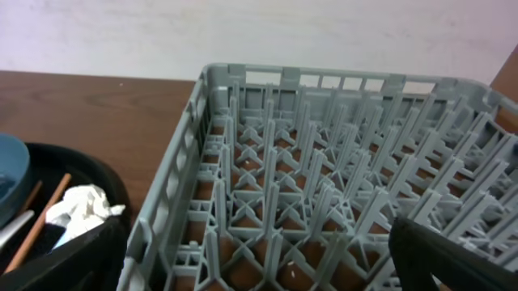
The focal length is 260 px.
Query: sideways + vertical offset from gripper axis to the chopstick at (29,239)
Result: left: 9.8 inches; down: 5.6 inches
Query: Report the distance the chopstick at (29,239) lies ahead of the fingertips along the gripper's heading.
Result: 5.6 inches
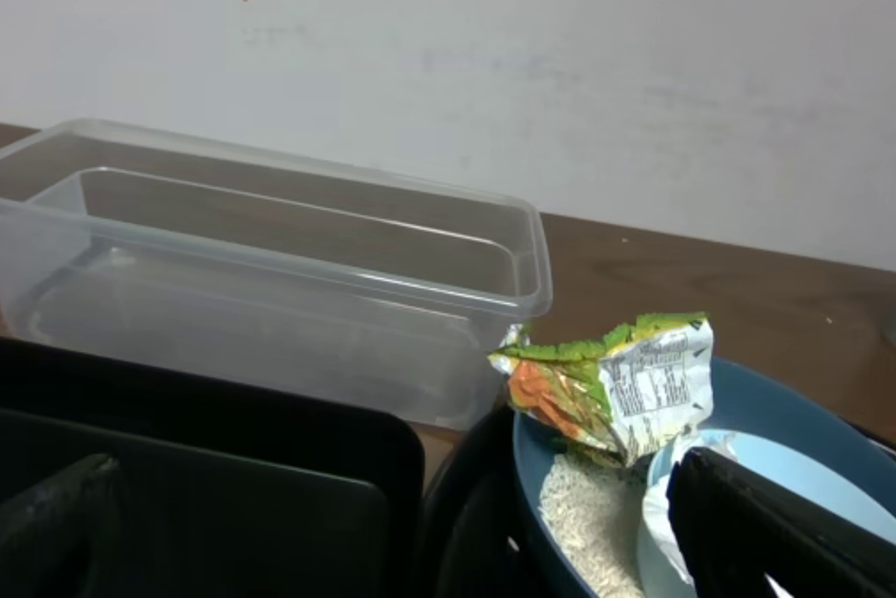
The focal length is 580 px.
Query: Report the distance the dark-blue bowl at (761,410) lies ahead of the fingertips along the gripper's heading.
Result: 7.6 inches
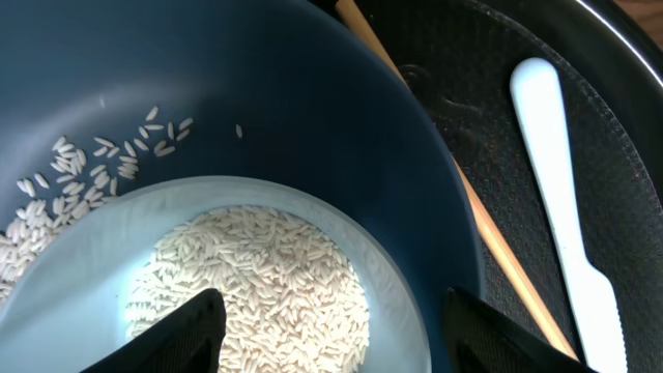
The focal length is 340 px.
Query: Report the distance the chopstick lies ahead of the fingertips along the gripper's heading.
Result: 2.1 inches
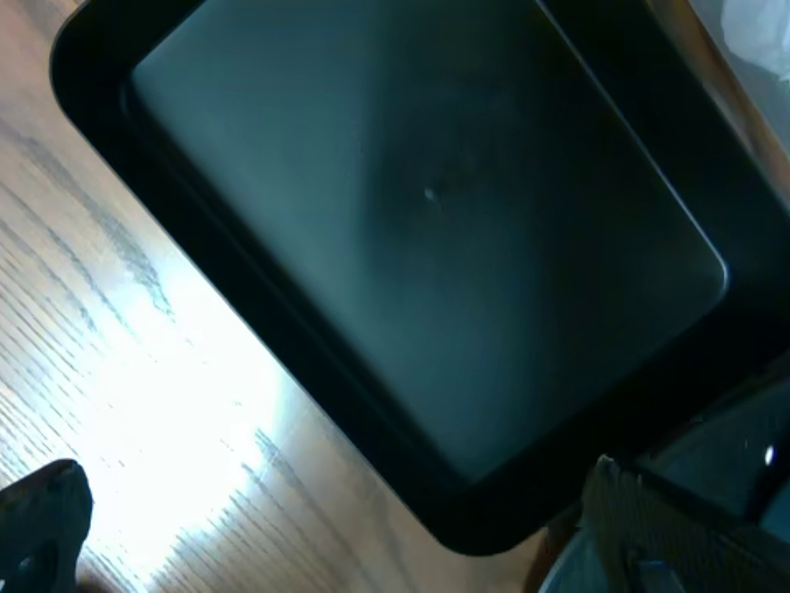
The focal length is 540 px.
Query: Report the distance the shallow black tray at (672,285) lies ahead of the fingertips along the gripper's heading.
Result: 6.1 inches
